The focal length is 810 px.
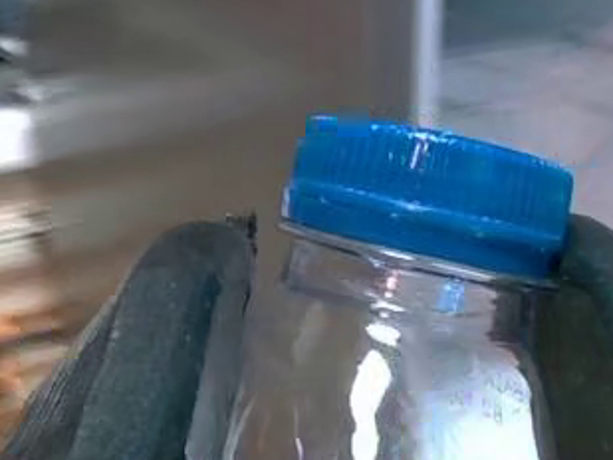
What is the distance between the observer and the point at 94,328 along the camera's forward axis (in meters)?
0.074

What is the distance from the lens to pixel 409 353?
0.090 metres

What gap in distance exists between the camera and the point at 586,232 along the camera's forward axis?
8.9cm

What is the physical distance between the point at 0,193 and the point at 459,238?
0.671m

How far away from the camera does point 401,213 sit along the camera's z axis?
8.4 cm

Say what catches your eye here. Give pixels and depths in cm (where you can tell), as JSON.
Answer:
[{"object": "bottle", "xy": [405, 429]}, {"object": "blue cap", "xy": [425, 191], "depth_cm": 8.4}]

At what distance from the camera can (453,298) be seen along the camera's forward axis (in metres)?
0.088

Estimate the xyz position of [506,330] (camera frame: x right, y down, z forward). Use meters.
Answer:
(0.022, 0.011, 0.090)

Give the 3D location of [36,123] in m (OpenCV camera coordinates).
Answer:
(-0.228, -0.090, 0.679)

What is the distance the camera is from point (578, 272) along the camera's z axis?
83 mm

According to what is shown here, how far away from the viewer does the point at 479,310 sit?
88mm

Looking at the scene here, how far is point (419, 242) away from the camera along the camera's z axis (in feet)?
0.278
